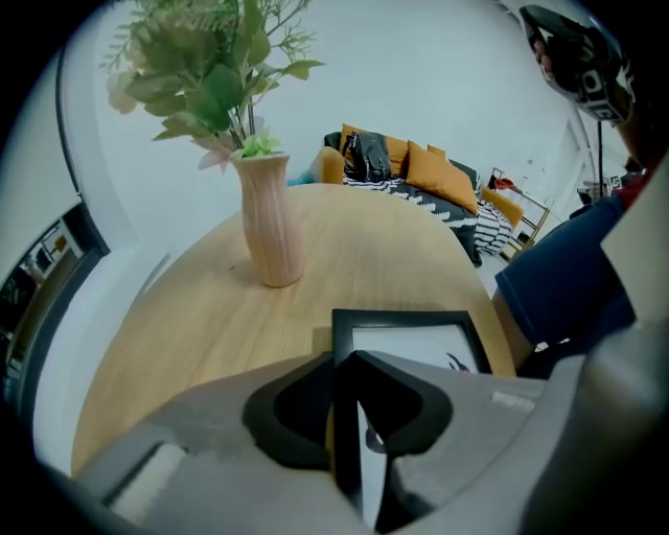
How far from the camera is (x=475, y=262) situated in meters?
0.992

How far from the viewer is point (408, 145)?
100.4 cm

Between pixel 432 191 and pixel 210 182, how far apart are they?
1302 mm

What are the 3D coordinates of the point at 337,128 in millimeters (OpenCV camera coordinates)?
(-6, -1092, 977)

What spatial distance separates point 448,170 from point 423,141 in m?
0.441

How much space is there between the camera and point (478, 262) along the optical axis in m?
0.982

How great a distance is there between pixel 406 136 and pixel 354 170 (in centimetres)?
65.3

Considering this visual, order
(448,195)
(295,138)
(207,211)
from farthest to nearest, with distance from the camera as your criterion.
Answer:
1. (295,138)
2. (448,195)
3. (207,211)

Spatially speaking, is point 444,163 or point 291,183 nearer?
point 444,163

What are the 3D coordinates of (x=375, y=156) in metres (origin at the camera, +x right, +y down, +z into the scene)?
(0.232, -0.694, 0.833)

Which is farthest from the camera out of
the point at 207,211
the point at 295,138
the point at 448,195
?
the point at 295,138

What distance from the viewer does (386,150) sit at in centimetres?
87.2

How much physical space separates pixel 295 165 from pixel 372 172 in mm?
692

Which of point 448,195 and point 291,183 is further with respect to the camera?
point 291,183

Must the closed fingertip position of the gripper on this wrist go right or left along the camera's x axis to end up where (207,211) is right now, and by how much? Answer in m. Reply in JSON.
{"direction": "left", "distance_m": 0.702}

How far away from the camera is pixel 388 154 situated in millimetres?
891

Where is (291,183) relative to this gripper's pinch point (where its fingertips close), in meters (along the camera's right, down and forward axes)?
(-0.399, -0.771, 1.085)

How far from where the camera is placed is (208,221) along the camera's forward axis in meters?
0.693

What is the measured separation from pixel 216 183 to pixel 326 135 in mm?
873

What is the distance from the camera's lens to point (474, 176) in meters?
1.162

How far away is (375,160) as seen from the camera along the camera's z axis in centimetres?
83.8

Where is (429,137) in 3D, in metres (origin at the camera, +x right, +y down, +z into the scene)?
(0.787, -1.140, 1.011)

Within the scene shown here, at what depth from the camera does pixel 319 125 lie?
0.955 metres

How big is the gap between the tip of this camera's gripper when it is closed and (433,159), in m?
1.337

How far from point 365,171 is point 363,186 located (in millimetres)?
93
